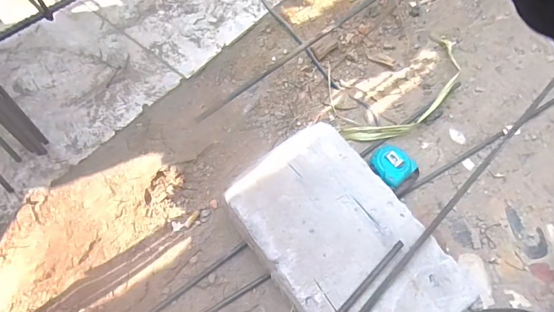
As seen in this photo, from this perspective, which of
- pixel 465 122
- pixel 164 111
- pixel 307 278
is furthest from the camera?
pixel 465 122

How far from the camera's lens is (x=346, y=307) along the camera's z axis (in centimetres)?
46.6

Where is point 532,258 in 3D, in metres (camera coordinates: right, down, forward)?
(0.405, 0.162, 0.614)

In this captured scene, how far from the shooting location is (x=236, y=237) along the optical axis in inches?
24.14

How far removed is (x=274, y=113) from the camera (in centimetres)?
71.3

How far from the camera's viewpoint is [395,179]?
0.639 metres

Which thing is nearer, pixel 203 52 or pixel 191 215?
pixel 191 215

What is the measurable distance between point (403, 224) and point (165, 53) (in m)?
0.512

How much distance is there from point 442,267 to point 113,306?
46.2 cm

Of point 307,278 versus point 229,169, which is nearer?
point 307,278

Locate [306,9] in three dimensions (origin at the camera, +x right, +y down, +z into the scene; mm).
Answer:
(60, -307, 800)

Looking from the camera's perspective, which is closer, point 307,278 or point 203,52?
point 307,278

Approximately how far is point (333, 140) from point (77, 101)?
1.458ft

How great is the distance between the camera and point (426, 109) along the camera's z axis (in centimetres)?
74.2

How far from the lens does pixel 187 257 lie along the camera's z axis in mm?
589

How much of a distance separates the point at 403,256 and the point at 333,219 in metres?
0.099

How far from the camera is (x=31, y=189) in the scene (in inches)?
22.60

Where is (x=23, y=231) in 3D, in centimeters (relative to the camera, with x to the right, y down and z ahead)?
(-36.9, 11.0, 54.4)

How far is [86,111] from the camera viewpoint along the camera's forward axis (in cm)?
64.6

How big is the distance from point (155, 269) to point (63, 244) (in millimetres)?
135

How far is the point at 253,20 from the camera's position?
76.4 centimetres

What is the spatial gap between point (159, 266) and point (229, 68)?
0.377 m

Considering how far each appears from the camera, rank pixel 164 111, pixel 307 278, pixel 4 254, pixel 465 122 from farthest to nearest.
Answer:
pixel 465 122, pixel 164 111, pixel 4 254, pixel 307 278
